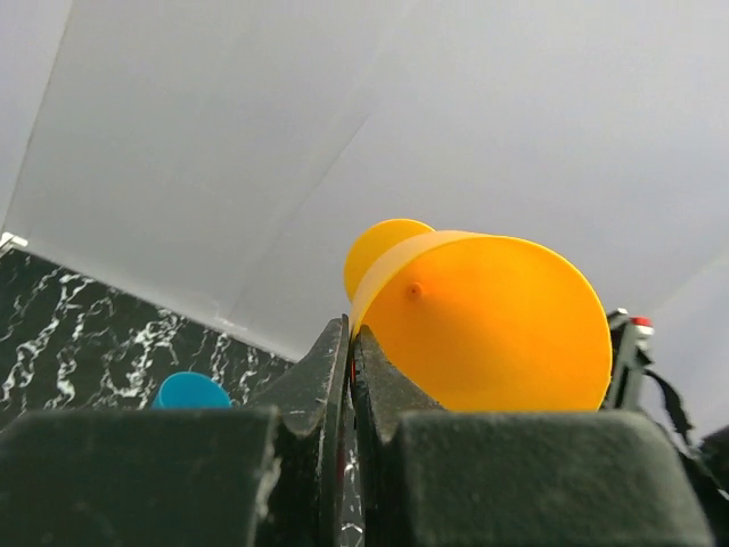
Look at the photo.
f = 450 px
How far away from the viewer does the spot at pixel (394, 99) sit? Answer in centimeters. 71.2 cm
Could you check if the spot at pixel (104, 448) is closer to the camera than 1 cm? no
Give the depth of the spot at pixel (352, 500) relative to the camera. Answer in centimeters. 73.4 cm
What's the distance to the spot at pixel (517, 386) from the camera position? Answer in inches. 6.7 in
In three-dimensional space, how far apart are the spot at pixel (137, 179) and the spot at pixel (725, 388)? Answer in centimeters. 107.9 cm
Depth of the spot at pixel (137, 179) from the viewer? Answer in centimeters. 72.0 cm
